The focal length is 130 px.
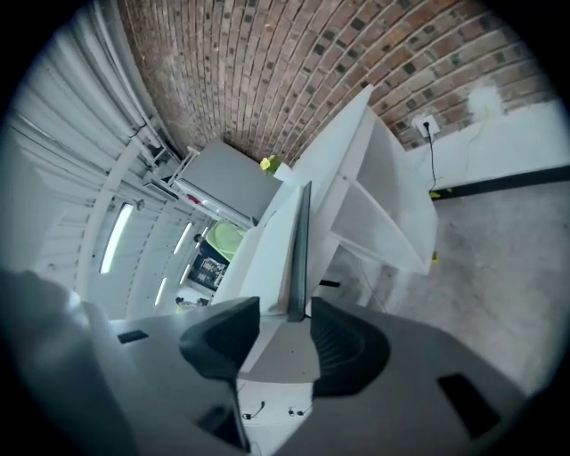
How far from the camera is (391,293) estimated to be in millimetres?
631

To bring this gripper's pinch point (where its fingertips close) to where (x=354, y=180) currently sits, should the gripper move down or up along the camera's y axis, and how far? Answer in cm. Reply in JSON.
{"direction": "up", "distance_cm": 16.4}

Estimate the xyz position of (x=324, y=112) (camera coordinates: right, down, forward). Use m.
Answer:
(0.202, -0.614, 0.561)

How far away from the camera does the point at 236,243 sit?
0.477 meters

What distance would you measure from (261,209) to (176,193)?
46.22 inches

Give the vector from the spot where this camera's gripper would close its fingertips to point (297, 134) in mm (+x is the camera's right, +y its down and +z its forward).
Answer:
(80, -682, 677)

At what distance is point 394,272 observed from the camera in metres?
0.680

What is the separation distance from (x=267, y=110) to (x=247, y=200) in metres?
0.704

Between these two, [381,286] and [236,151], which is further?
[236,151]

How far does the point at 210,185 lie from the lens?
40.37 inches

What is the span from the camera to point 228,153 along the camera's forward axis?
108.4cm

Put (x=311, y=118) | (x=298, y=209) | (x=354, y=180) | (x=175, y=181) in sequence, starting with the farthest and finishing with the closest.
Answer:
(x=175, y=181), (x=311, y=118), (x=354, y=180), (x=298, y=209)

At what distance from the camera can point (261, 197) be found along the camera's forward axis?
46.15 inches

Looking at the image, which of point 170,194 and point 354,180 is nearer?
point 354,180

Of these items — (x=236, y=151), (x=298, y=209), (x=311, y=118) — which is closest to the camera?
(x=298, y=209)

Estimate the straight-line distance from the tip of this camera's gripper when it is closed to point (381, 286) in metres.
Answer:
0.897

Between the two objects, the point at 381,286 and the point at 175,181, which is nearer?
the point at 381,286

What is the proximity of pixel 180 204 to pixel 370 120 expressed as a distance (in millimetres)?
4628

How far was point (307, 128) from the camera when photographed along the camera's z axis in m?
0.704

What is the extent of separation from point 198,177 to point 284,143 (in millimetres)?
767

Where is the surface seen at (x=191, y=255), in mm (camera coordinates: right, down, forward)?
(-4025, 1078, 4989)

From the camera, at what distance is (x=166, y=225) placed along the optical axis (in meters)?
3.137

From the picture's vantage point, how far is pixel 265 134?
886mm

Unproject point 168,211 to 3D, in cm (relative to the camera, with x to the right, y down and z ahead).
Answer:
(-321.5, -50.2, 300.2)

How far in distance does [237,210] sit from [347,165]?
1002mm

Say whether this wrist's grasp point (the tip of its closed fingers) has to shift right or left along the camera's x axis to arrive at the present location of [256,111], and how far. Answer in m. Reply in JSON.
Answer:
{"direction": "left", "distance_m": 0.185}

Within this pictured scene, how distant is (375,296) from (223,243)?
889 millimetres
